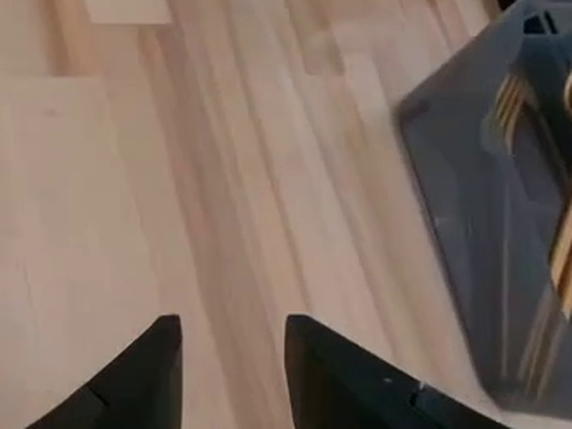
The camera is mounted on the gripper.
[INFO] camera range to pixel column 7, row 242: 8 inches.
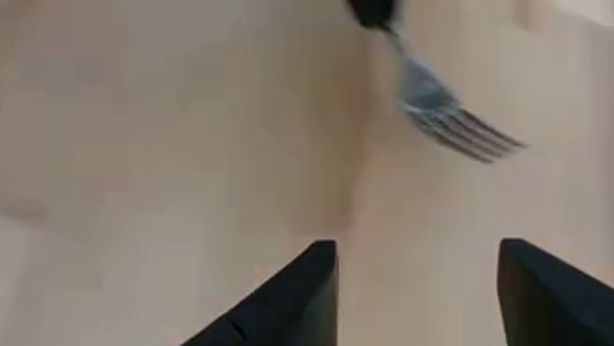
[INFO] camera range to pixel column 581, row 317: 3 inches.
